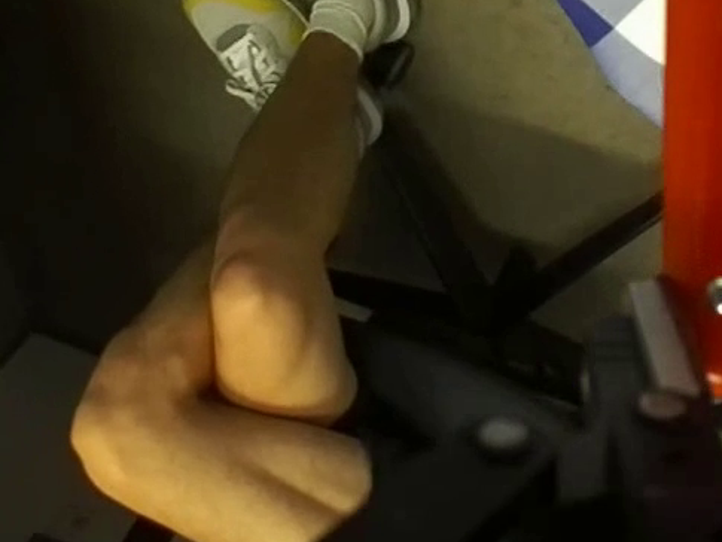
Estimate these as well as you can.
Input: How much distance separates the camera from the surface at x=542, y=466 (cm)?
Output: 11.2
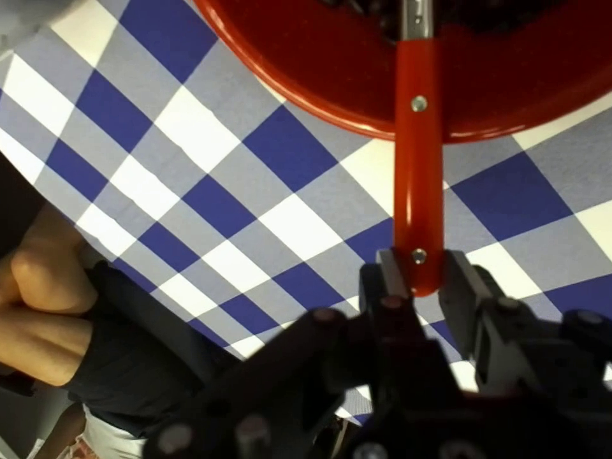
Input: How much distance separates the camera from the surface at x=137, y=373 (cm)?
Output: 109.6
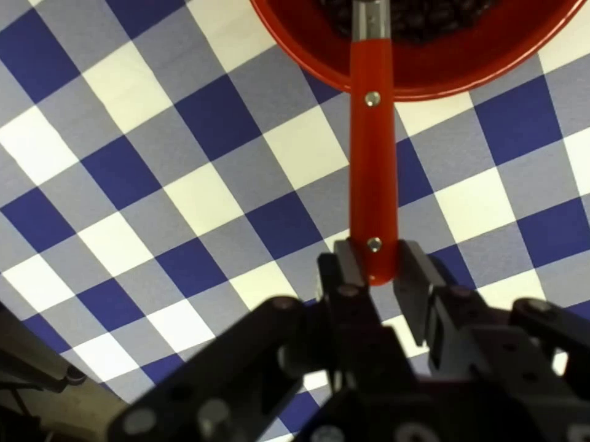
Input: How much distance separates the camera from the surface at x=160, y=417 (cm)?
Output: 8.1
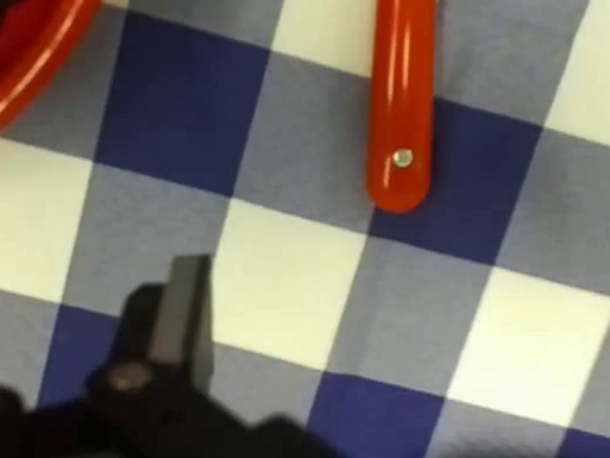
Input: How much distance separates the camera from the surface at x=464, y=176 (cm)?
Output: 25.2
